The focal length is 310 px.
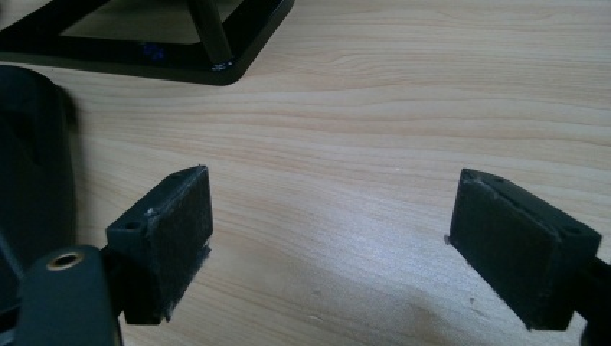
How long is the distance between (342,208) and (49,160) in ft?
0.498

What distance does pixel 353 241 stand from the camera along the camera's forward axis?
136 millimetres

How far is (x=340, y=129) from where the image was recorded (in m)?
0.179

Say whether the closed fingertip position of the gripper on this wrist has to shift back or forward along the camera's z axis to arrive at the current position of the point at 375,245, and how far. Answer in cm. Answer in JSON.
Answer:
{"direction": "forward", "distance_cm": 2.1}

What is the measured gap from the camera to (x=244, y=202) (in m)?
0.156

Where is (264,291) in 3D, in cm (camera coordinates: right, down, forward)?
(-1.7, 4.9, 12.8)

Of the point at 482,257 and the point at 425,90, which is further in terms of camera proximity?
the point at 425,90

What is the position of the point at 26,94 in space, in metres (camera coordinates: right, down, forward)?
(-0.176, -0.050, 0.197)

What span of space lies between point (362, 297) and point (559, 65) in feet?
0.612

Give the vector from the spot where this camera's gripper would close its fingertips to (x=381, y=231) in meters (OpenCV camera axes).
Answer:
(0.025, 0.019, 0.025)

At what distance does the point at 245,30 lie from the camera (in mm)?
234

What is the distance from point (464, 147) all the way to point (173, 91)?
19.2cm

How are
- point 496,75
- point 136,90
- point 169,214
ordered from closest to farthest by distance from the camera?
point 169,214, point 496,75, point 136,90

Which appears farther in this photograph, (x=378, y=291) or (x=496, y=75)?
(x=496, y=75)

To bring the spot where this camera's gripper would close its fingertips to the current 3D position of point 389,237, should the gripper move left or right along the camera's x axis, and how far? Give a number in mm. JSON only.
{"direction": "right", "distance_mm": 28}

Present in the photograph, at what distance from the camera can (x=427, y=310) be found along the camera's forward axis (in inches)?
4.56

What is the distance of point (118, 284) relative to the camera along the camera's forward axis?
0.063m

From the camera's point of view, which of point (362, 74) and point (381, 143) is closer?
point (381, 143)

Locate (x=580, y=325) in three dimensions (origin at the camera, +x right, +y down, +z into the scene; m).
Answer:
(0.080, 0.044, 0.091)

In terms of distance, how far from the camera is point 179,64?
0.221m

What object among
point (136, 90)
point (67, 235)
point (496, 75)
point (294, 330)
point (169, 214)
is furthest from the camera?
point (136, 90)

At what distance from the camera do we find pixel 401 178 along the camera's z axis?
0.503 ft

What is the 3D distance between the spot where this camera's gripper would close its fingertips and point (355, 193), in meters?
0.042

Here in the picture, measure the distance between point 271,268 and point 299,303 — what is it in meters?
0.019

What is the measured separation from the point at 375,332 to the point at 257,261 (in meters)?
0.055

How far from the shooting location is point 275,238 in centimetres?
14.2

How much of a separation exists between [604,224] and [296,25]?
0.766ft
